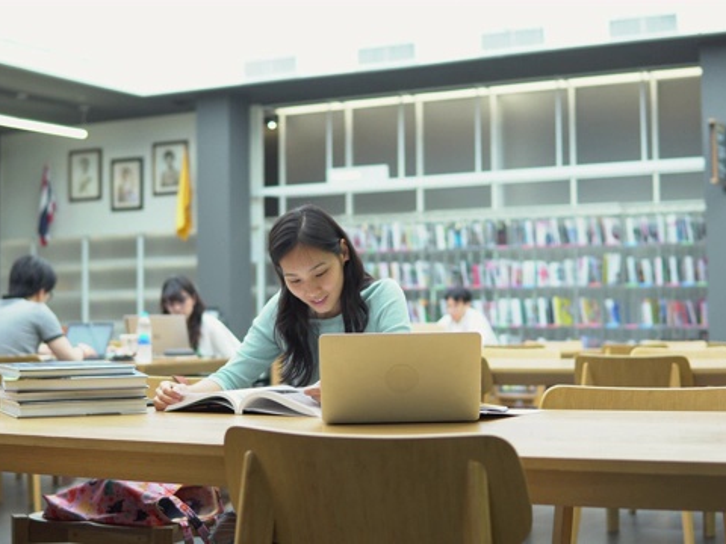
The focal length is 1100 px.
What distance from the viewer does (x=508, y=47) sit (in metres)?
10.3

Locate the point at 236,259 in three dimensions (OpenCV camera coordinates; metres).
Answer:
(-1.40, -0.14, 12.28)

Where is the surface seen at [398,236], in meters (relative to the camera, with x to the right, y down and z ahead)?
(0.37, -0.37, 11.64)

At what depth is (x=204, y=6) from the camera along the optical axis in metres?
10.1

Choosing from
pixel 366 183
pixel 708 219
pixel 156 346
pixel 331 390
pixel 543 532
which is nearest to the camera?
pixel 331 390

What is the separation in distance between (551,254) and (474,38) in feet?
7.29

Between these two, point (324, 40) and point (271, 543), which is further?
point (324, 40)

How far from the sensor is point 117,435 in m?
2.03

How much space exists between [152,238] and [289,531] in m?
12.2

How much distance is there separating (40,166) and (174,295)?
7.71 metres

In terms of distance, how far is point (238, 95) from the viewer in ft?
40.0

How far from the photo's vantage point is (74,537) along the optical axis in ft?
8.61

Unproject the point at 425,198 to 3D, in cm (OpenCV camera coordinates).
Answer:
(69, -80, 1206)

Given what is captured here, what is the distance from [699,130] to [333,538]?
10.0 metres

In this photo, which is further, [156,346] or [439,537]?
[156,346]

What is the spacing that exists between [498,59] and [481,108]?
1370 millimetres

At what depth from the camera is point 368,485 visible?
1.58 m

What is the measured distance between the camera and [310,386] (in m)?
2.79

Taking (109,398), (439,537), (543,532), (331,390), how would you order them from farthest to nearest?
(543,532) → (109,398) → (331,390) → (439,537)

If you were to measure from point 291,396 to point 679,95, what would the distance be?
31.1 feet

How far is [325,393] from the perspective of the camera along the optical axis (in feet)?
6.94

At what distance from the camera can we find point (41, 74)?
430 inches

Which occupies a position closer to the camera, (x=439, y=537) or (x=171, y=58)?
(x=439, y=537)
